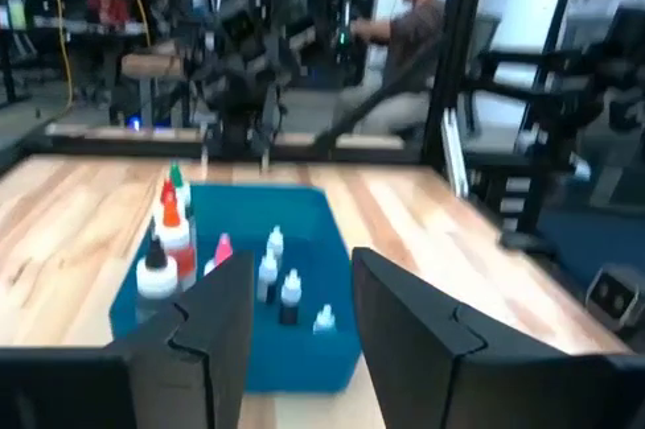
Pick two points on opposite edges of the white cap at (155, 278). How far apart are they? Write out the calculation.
Physical size ≈ 2.7 cm
Opposite edges: (136, 280), (177, 276)
Apparent size = √((177 − 136)² + (280 − 276)²) = 41 px
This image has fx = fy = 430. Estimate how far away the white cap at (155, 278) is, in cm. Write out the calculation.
Distance from the camera = focal length × physical size / apparent size = 430 × 2.7 / 41 = 28.3 cm
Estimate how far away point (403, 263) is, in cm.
49.9
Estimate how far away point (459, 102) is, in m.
0.786
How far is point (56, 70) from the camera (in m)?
4.096
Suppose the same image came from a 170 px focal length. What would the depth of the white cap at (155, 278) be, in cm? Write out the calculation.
Distance from the camera = focal length × physical size / apparent size = 170 × 2.7 / 41 = 11.2 cm
